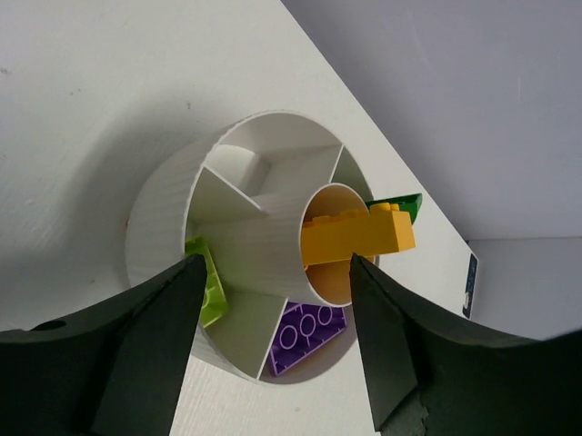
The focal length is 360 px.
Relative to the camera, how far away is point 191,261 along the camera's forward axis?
0.136m

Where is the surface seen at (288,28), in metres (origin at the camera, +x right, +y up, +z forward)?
(-0.002, 0.184, 0.334)

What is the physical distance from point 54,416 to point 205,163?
11.4cm

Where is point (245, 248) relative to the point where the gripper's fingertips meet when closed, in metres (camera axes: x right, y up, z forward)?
(-0.018, 0.004, 0.037)

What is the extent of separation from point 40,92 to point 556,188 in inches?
22.58

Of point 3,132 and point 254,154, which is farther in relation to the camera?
point 254,154

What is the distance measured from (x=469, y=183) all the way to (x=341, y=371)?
1.137ft

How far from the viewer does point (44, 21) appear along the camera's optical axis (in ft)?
0.648

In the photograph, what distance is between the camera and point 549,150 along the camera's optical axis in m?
0.427

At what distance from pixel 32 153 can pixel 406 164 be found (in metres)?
0.454

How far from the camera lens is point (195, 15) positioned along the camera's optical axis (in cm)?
26.5

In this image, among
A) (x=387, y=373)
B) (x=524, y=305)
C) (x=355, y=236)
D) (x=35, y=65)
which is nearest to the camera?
(x=387, y=373)

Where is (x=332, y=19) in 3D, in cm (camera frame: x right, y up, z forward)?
(4.3, 21.4, 37.1)

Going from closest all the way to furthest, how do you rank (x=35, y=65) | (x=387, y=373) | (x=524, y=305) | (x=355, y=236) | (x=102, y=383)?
(x=102, y=383) → (x=387, y=373) → (x=355, y=236) → (x=35, y=65) → (x=524, y=305)

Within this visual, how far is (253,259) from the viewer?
183mm

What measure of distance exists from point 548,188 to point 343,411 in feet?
1.323

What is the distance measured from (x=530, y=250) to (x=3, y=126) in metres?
0.694

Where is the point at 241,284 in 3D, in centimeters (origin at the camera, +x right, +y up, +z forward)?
(-2.8, -3.4, 20.1)

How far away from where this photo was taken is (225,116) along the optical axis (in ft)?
0.913

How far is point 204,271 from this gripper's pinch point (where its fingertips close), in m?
0.032

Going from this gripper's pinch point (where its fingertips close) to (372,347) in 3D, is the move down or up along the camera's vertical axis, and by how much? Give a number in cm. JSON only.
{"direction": "down", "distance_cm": 2.2}

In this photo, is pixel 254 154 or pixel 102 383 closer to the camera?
pixel 102 383

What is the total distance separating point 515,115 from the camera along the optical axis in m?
0.402

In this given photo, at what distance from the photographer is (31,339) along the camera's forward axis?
0.198ft

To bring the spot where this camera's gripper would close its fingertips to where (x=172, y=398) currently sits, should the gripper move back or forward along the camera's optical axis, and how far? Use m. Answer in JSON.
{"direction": "back", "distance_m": 0.037}

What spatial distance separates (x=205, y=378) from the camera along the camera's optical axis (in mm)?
253

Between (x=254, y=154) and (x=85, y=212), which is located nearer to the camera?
(x=85, y=212)
